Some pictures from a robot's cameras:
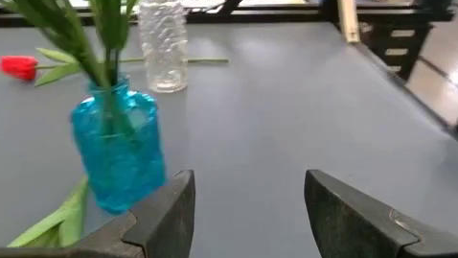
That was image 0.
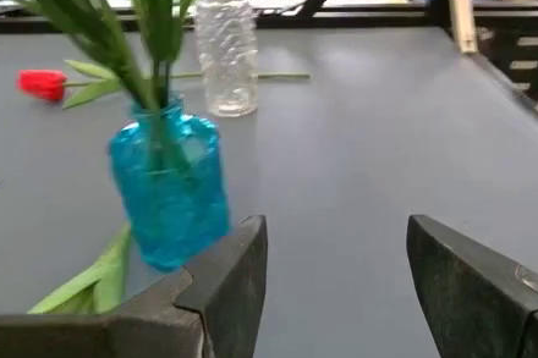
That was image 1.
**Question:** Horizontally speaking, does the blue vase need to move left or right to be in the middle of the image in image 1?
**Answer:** right

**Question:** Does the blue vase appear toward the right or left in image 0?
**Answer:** left

